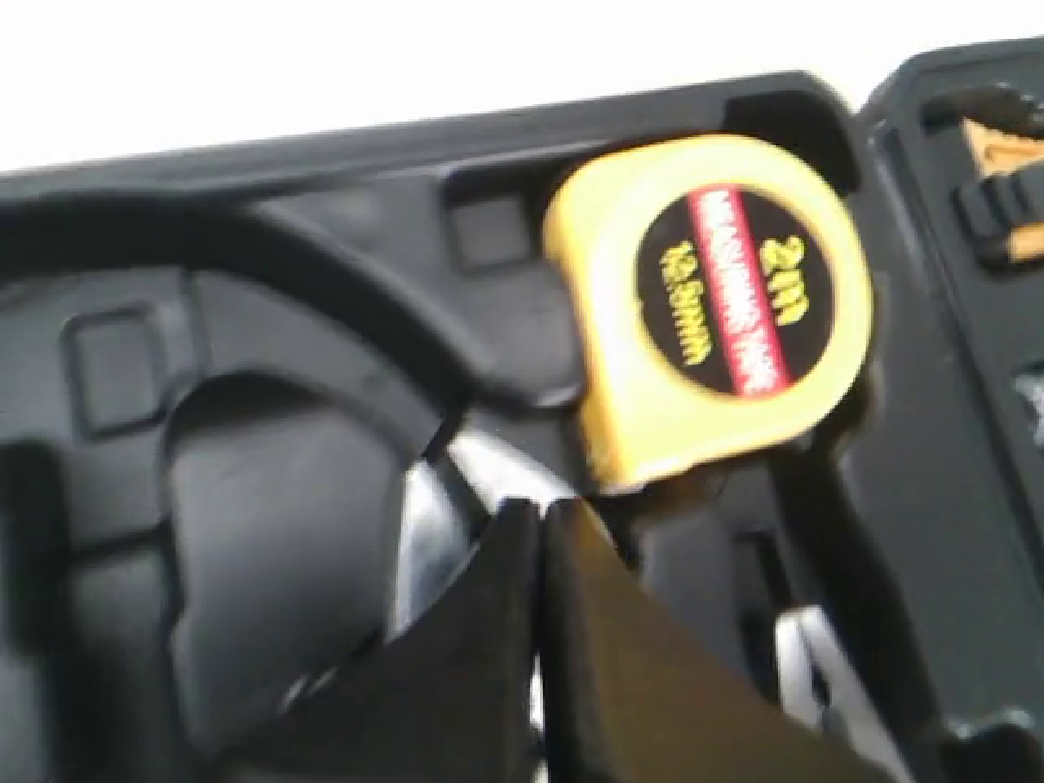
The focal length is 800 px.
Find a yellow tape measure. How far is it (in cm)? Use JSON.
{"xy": [708, 253], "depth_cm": 13.4}
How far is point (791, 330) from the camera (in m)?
0.135
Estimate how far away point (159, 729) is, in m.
0.117
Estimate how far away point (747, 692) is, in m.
0.070
